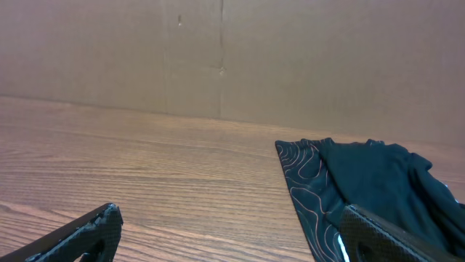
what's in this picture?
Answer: a wooden surface with a dark bluish-green cloth bunched up on the right, a plain greyish-beige panel behind it, and dark gripper fingers at the bottom corners.
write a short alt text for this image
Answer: a crumpled dark cloth lies on a wood-grain surface in front of a plain pale panel.
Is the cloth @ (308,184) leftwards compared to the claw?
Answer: no
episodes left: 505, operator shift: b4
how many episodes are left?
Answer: 505 episodes
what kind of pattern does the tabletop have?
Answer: horizontal wood grain
